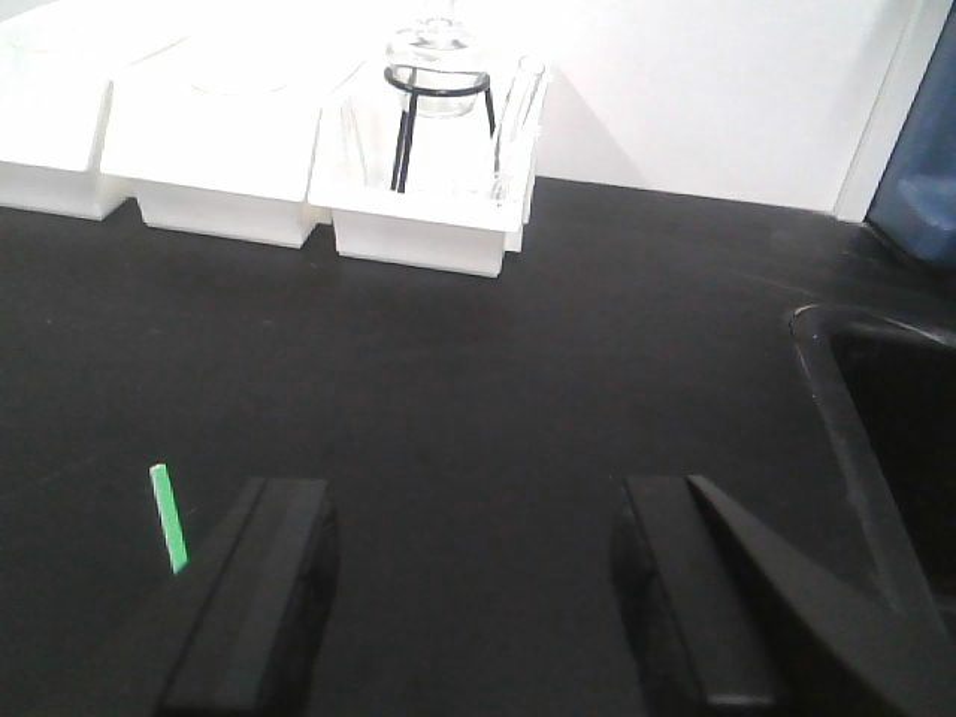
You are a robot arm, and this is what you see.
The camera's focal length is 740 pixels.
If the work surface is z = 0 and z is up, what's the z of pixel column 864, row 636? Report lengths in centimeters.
around 23.3 centimeters
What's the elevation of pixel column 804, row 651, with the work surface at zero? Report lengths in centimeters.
around 23.0 centimeters
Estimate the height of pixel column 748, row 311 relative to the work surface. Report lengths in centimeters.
around 0.0 centimeters
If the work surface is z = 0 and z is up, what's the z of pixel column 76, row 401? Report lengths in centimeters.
around 0.0 centimeters
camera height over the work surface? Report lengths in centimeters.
around 29.7 centimeters
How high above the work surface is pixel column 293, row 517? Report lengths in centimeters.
around 21.5 centimeters
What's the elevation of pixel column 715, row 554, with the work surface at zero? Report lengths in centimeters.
around 22.1 centimeters
